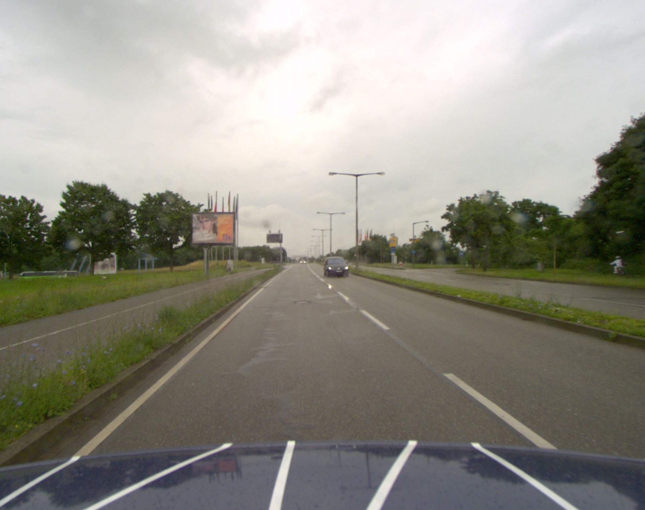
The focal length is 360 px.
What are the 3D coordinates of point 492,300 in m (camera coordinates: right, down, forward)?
(5.25, 1.44, 11.87)

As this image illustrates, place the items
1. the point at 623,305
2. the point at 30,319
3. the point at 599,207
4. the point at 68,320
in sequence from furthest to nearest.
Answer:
the point at 599,207 > the point at 623,305 > the point at 68,320 > the point at 30,319

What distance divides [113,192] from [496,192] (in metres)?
49.4

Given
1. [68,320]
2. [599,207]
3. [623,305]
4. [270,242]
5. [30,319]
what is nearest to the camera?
[30,319]

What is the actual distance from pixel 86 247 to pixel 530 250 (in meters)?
58.3

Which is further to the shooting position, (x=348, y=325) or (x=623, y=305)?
(x=623, y=305)

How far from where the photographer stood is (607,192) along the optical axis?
28247 mm

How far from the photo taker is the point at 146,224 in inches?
2118

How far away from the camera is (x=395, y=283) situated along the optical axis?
2032 centimetres

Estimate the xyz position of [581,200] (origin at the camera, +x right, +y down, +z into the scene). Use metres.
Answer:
(20.80, -4.37, 31.44)

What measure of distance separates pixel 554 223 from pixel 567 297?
1503 centimetres

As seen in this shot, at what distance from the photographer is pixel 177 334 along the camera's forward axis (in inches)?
274

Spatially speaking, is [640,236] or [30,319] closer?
[30,319]

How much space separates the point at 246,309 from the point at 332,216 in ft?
198

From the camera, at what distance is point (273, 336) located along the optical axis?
783cm

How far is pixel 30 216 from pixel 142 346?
56318mm

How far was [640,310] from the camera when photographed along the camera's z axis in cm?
1171

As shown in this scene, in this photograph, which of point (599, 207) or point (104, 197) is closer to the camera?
point (599, 207)

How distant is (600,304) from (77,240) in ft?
172

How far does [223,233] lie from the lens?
97.6 ft

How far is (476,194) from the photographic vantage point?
4188 cm

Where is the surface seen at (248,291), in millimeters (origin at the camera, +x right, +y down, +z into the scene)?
(-3714, 1798, 17164)

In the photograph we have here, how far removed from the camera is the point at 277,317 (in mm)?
10197
